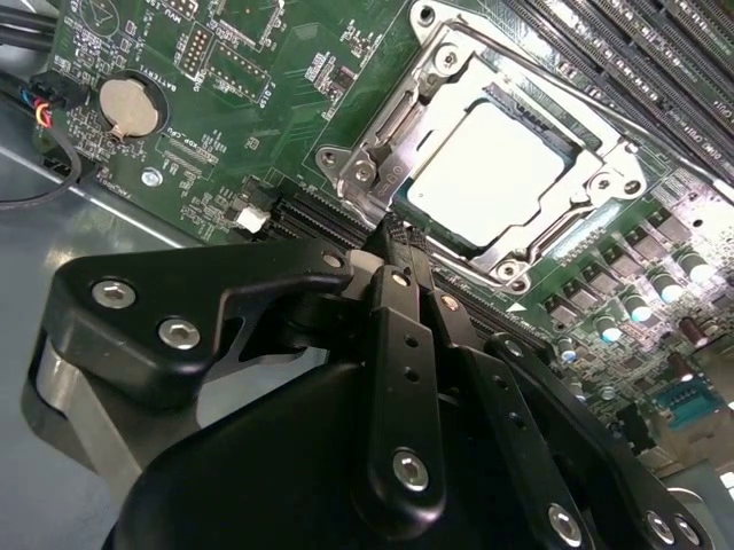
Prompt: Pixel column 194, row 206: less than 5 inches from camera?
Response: No.

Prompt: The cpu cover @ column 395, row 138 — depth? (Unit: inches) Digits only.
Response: 6.0

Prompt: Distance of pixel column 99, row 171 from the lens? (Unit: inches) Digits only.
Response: 6.8

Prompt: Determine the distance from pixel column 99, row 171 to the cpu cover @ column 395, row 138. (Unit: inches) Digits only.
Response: 4.5

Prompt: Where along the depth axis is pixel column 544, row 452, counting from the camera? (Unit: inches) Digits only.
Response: 3.1

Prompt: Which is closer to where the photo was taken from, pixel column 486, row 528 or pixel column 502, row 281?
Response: pixel column 486, row 528

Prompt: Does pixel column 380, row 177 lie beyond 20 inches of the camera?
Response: No.

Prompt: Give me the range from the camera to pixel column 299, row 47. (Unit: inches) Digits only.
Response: 5.7

